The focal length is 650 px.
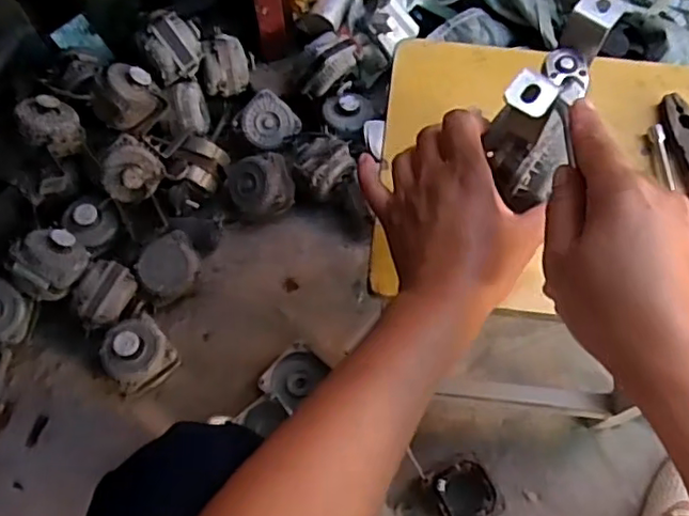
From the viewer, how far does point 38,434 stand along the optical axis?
851mm

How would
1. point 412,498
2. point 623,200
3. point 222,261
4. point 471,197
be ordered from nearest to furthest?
point 623,200 → point 471,197 → point 412,498 → point 222,261

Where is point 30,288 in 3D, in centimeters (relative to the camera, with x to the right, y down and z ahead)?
(-39.5, 3.9, 83.0)

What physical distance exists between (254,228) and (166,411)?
11.18 inches

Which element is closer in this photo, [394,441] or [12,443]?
[394,441]

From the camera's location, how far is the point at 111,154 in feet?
2.874

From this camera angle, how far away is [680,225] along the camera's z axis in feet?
0.978

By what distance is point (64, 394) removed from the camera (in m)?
0.875

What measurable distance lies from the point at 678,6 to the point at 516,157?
101.0 cm

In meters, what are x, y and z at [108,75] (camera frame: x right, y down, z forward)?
(-0.315, -0.244, 0.877)

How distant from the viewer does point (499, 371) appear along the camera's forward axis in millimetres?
889

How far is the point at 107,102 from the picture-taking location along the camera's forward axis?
2.888ft

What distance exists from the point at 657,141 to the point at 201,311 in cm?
63.0

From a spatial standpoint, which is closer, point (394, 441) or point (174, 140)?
point (394, 441)

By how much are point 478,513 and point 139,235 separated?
1.863ft

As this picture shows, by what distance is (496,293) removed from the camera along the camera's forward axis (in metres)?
0.377

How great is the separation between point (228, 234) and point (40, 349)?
29.7 cm

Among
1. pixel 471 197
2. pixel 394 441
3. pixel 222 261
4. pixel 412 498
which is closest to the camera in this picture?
pixel 394 441

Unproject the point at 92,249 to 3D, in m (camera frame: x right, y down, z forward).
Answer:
(-0.338, -0.011, 0.883)

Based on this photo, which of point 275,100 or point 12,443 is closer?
point 12,443

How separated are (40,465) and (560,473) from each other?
26.10 inches

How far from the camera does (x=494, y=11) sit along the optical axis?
3.396 feet

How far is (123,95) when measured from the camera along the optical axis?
86.5 cm
